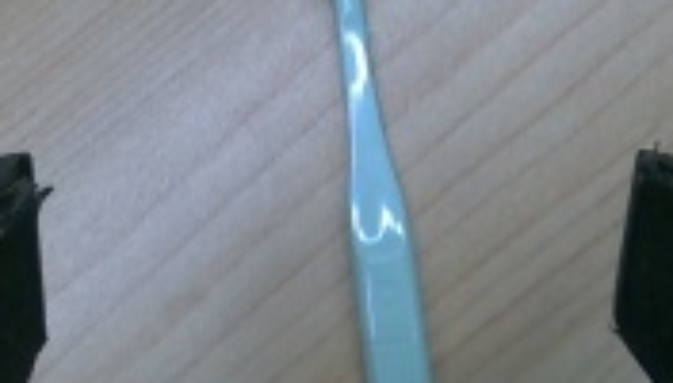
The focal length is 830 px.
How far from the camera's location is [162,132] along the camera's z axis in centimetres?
18.0

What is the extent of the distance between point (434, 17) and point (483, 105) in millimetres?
21

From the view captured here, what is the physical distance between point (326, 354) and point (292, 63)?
0.062m

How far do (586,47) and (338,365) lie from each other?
0.274 feet

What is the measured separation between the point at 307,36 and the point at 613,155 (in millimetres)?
67

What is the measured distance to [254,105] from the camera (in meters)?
0.179

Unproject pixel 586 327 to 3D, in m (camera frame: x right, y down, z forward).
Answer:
(0.050, 0.027, 0.175)

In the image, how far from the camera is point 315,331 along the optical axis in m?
0.177

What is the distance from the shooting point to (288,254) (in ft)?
0.583

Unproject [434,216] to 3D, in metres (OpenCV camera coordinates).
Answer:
(0.020, 0.005, 0.177)

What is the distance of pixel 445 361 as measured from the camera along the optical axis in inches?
6.91

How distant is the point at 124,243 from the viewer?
17.9 centimetres

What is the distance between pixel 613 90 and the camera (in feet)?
0.578

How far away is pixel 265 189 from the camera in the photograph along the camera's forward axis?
178 millimetres

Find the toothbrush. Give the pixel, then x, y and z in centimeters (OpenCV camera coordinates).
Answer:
(380, 254), at (0.8, 1.3, 17.4)
